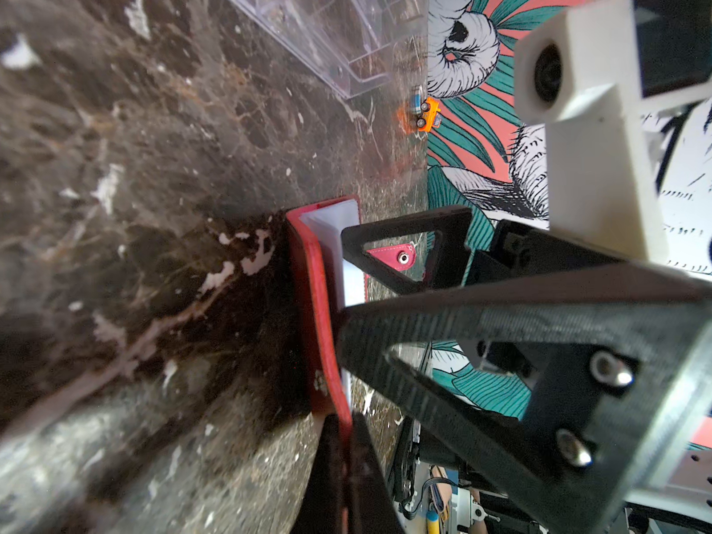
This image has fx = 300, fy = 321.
| far object the point at column 174, row 239 vs the point at column 70, row 400 | The point at column 174, row 239. |
| less depth (the point at column 159, row 346 vs the point at column 467, row 102) | The point at column 159, row 346. |
| depth of the point at column 159, row 147 | 3.1 in. |
| the point at column 146, row 112 camera depth | 2.9 in. |
| the point at column 159, row 147–the point at column 145, row 313 distance | 1.6 in. |
| estimated depth of the point at column 145, row 313 | 3.0 in. |
